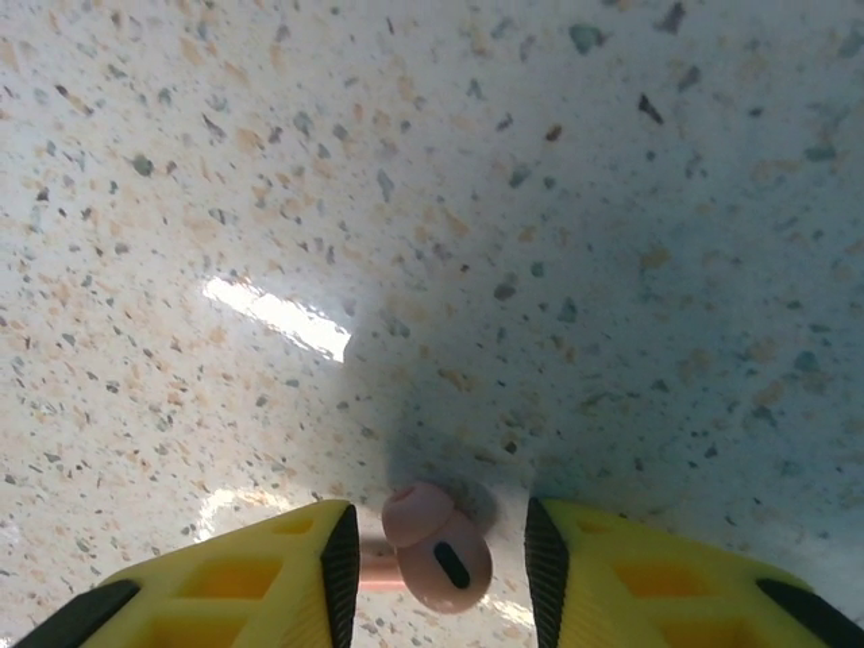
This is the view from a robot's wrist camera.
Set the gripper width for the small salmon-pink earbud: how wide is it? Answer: 0.019 m
